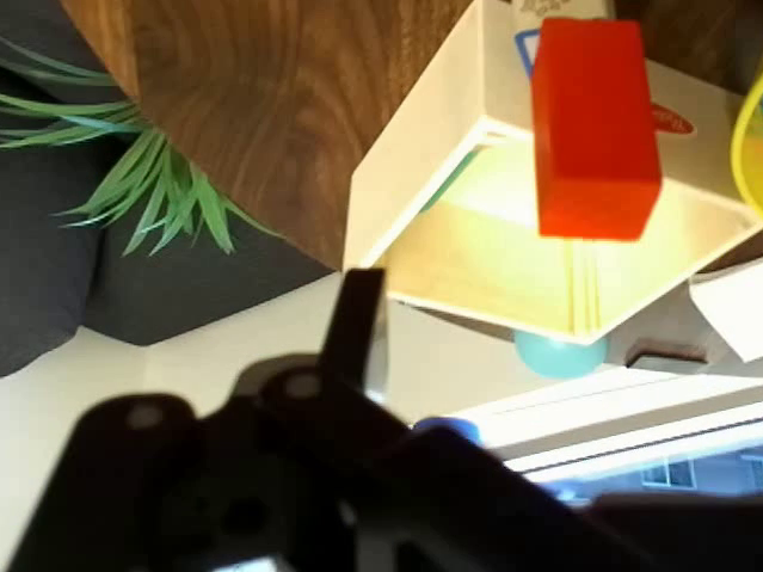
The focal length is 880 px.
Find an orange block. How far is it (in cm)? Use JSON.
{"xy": [595, 136], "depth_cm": 22.8}
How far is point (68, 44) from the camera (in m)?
1.209
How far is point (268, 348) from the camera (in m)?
1.548
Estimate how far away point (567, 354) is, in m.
0.527
